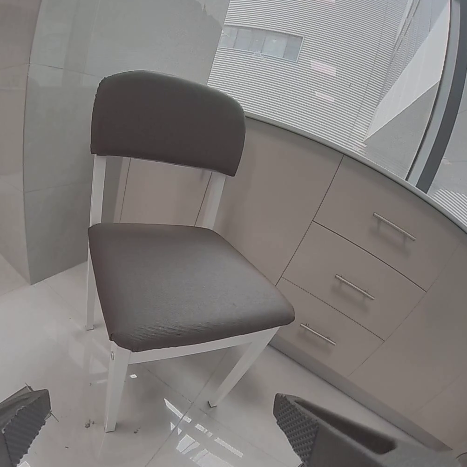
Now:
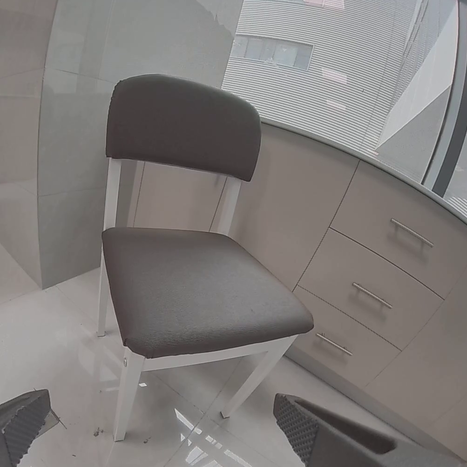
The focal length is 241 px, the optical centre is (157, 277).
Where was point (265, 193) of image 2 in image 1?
[249, 187]
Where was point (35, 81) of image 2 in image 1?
[20, 77]
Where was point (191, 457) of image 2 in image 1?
[182, 446]
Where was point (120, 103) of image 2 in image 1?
[105, 100]
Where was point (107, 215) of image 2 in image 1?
[93, 211]
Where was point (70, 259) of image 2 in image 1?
[57, 254]
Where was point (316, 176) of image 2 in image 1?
[300, 170]
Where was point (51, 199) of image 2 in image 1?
[37, 195]
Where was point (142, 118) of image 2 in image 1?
[127, 115]
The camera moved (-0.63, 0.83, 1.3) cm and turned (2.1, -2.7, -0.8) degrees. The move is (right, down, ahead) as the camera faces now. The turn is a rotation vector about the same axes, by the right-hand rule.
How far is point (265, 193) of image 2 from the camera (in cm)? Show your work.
Match in image 1: (249, 187)
Lens distortion: too large to triangulate
Depth by eye ≈ 73.3 cm
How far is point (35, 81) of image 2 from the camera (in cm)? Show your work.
Match in image 1: (20, 77)
Lens distortion: too large to triangulate
Depth by eye ≈ 54.5 cm
